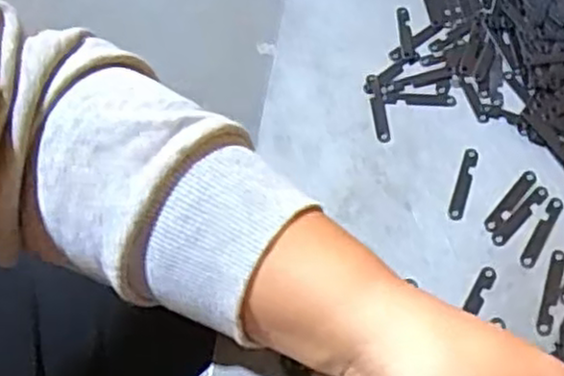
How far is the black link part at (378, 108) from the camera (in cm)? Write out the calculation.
Edge pixels: (369, 75), (386, 142)
Physical size ≈ 4.5 cm
Apparent size = √((386 - 369)² + (142 - 75)²) = 69 px
Focal length ≈ 730 px
Depth = focal length · physical size / apparent size = 730 · 4.5 / 69 = 47.6 cm
